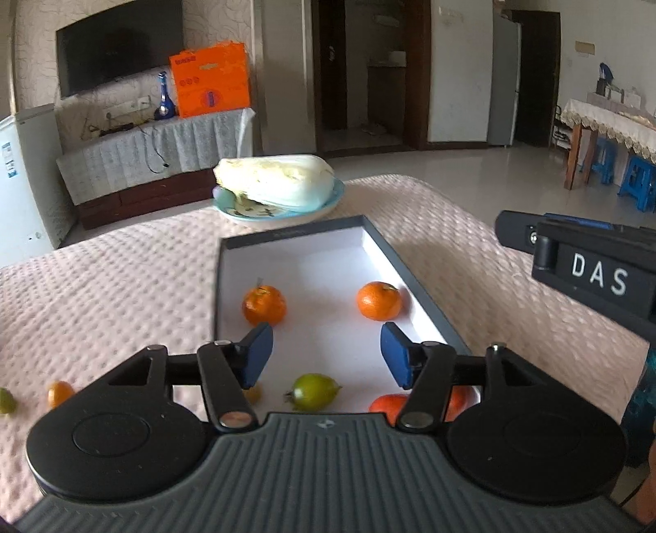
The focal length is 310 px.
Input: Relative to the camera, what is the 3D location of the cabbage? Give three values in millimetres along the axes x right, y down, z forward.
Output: -39, -102, 420
